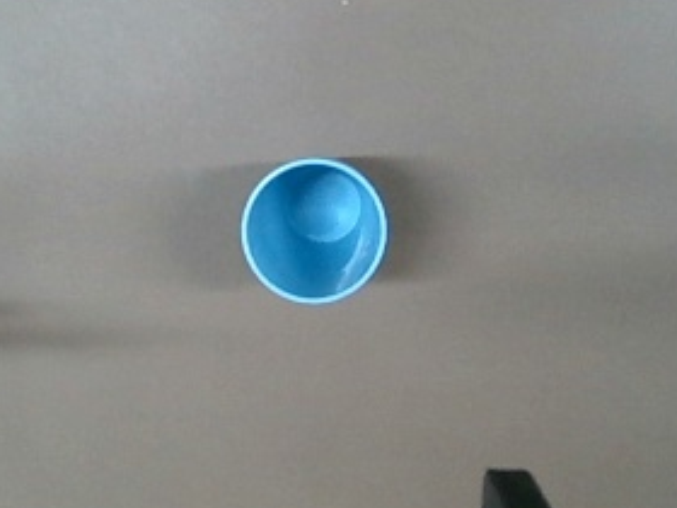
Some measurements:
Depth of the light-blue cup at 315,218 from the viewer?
Around 60.7 cm.
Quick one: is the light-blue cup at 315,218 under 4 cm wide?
Nope.
